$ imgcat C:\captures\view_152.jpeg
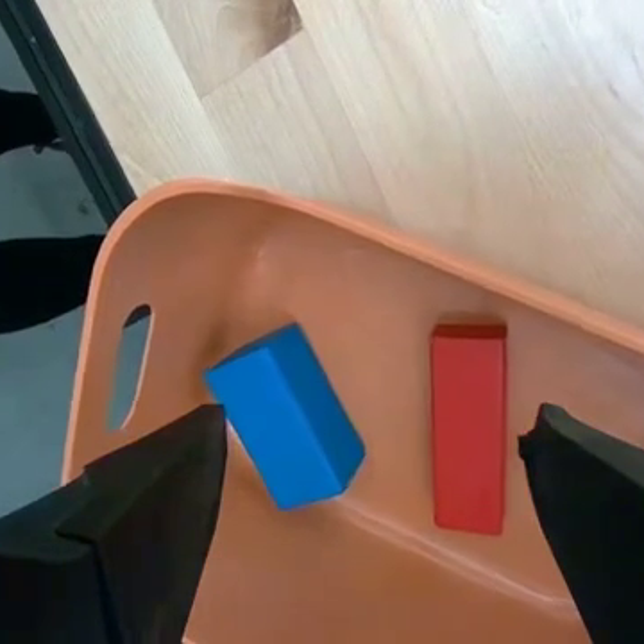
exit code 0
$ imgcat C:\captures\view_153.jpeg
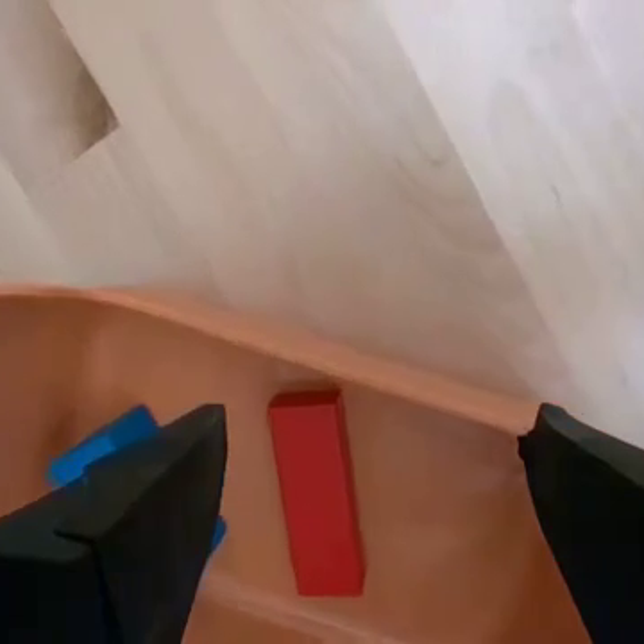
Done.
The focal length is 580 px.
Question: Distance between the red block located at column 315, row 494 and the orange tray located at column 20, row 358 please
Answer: 10.8 cm.

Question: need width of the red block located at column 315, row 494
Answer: 2.6 cm.

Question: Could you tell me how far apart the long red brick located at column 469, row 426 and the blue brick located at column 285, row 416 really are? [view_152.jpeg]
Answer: 6.4 cm.

